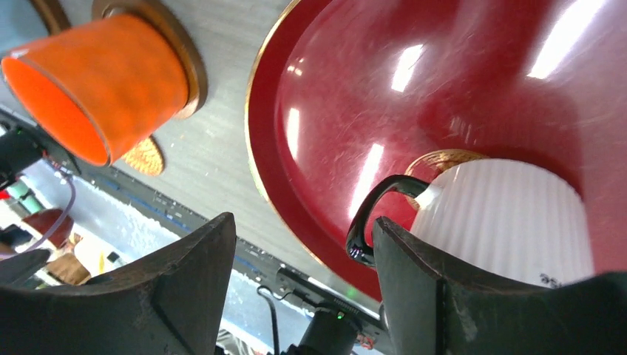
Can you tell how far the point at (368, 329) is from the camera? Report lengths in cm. ~41.3 centimeters
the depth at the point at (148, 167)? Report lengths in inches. ~16.3 inches
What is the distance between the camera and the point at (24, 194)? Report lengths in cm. ~90.7 centimeters
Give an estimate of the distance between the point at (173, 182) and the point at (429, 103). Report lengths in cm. ~35.0 centimeters
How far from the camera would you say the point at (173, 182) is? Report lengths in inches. ~16.6 inches
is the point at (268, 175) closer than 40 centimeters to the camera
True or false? True
